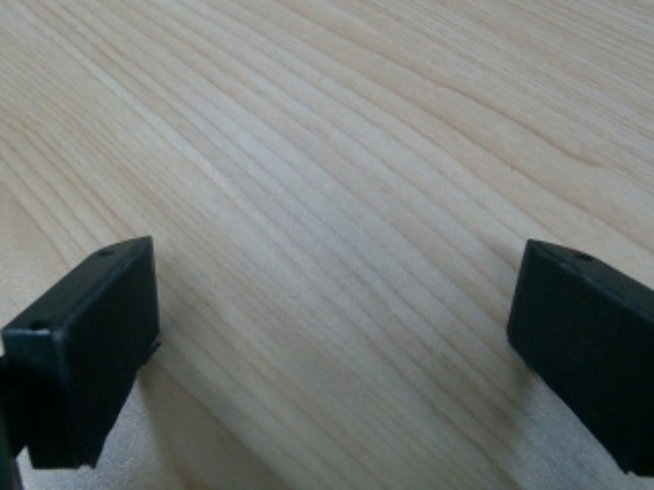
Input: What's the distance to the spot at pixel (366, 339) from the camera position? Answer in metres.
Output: 0.101 m.
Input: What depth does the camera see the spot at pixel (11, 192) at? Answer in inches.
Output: 4.4 in.
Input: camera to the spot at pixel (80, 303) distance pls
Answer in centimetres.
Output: 5.8 cm.
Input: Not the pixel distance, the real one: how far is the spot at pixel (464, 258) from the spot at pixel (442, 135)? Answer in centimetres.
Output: 3.9 cm.
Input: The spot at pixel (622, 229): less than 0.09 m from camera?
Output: No.
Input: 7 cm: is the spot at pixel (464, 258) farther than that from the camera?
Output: Yes.
